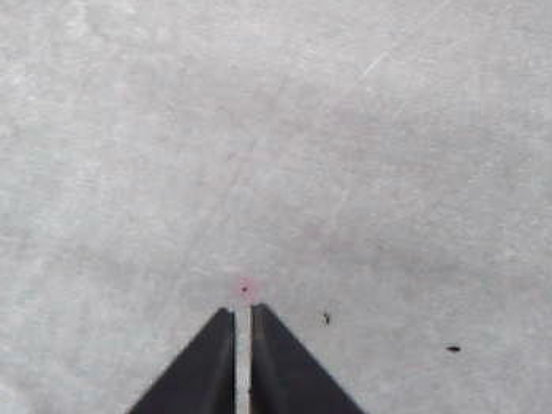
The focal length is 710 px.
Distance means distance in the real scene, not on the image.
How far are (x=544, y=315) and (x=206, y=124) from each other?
171 millimetres

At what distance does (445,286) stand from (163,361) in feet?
0.407

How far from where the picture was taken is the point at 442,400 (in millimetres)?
300

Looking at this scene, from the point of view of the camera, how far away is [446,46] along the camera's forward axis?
0.353m

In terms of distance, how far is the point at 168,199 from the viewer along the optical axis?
12.87 inches

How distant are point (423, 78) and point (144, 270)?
6.34 inches

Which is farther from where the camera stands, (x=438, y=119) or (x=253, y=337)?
(x=438, y=119)

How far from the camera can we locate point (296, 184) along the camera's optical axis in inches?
12.99

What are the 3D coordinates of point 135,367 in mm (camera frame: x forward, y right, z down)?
(303, -59, 67)

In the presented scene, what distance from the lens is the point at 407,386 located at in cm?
30.2

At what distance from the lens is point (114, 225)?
0.323 meters

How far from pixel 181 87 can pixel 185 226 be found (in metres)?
0.071

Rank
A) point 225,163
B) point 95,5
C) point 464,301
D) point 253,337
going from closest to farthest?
1. point 253,337
2. point 464,301
3. point 225,163
4. point 95,5

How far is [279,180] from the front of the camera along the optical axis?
0.330m

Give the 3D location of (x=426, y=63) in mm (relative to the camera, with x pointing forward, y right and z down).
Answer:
(350, 73, -70)

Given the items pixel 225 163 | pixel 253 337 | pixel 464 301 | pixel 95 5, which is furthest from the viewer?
pixel 95 5

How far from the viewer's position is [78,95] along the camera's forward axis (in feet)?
1.129

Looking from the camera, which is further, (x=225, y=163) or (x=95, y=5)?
(x=95, y=5)

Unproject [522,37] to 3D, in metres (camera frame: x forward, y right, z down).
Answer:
(0.355, 0.121, -0.084)

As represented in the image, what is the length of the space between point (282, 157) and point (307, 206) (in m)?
0.027

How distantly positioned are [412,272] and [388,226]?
0.023 metres

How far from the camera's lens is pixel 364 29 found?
357 mm
